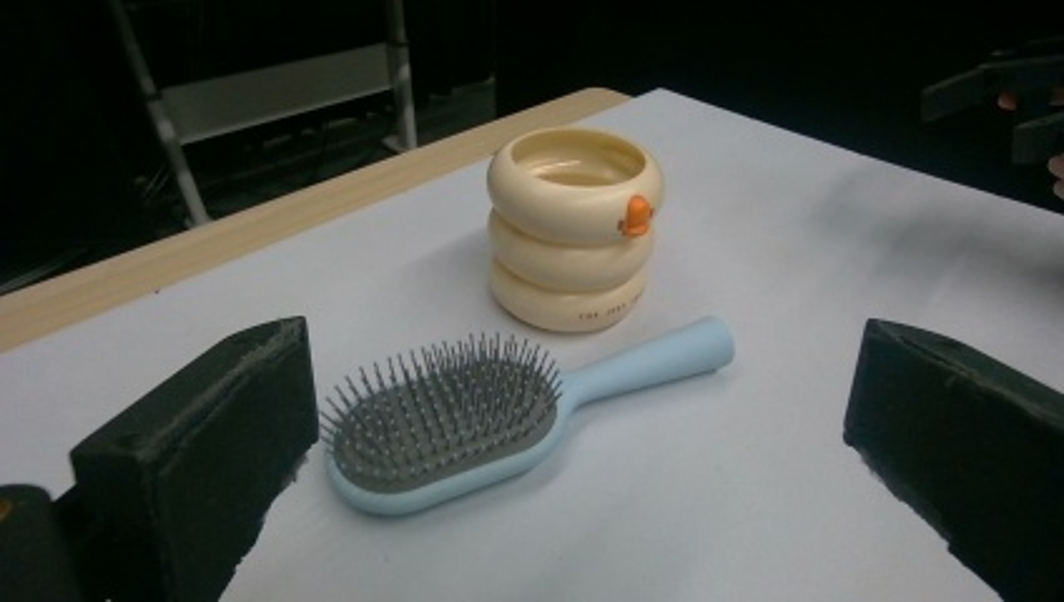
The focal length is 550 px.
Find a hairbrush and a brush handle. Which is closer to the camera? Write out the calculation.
Hairbrush: at (445, 422), depth ≈ 25.7 cm
Brush handle: at (693, 349), depth ≈ 30.7 cm
Depths: 25.7 < 30.7
Closer to the camera: hairbrush
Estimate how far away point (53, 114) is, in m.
1.095
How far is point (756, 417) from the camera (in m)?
0.302
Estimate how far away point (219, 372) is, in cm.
6.7
